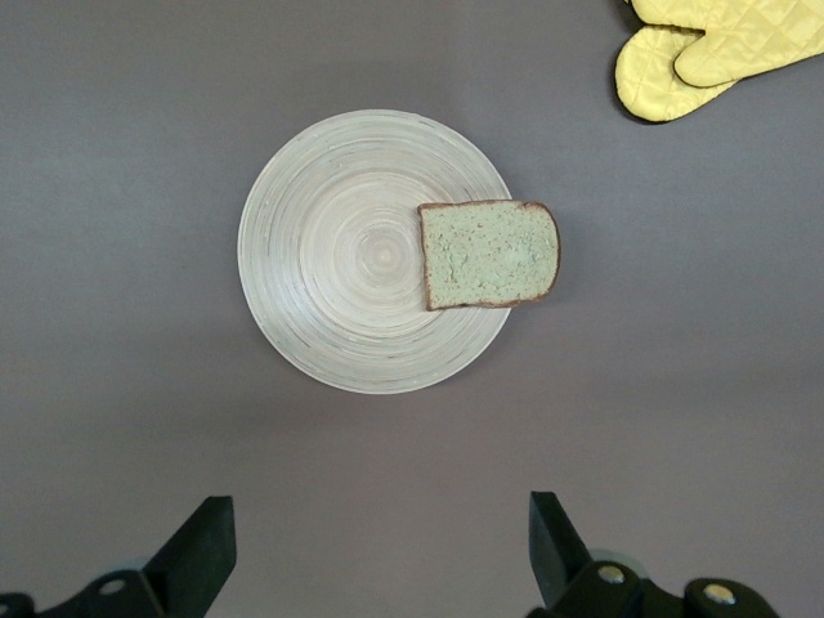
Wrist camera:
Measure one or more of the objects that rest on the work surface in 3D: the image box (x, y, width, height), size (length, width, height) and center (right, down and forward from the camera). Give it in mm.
1. round white plate: [238, 111, 272, 283], [296, 278, 33], [-42, -56, 549] mm

